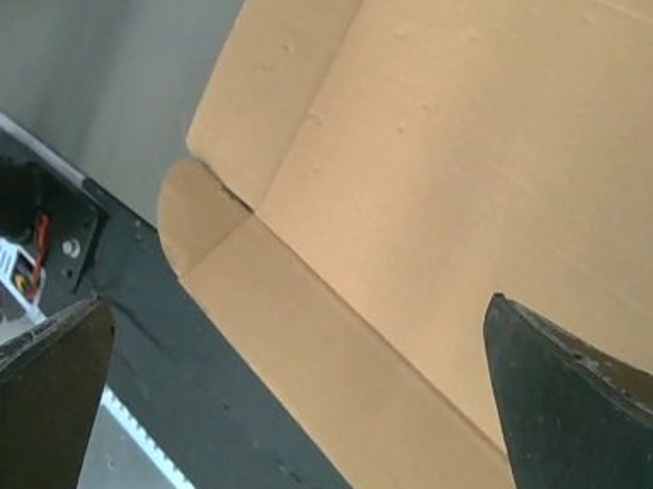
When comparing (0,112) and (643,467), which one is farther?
(0,112)

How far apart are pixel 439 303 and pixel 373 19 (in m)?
0.152

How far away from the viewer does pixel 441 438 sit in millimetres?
308

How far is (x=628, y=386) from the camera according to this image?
97mm

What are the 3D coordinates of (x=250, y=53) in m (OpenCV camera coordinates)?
(-0.045, -0.113, 0.389)

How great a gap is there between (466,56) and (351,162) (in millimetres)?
80

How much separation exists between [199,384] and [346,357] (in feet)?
0.376

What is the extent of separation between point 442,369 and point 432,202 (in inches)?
3.09

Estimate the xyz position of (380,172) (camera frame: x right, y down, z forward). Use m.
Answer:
(0.027, -0.037, 0.340)

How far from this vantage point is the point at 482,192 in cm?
30.5

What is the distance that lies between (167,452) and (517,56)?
12.33 inches

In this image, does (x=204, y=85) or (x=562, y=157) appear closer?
(x=562, y=157)

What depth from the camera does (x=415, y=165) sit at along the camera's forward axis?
327 mm

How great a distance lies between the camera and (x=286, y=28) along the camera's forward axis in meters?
0.376

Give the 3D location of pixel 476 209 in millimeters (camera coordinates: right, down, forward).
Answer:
(69, -16, 306)

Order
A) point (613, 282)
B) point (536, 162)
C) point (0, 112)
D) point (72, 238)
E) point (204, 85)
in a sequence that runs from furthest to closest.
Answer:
point (0, 112)
point (72, 238)
point (204, 85)
point (536, 162)
point (613, 282)

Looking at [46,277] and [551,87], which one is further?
[46,277]

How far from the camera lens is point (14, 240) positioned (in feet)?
1.736

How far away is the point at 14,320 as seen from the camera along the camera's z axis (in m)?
0.560

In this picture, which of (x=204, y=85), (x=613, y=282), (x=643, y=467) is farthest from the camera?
(x=204, y=85)

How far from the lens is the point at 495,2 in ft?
1.004

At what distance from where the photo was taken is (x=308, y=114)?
1.222ft

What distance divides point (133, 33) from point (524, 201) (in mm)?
331
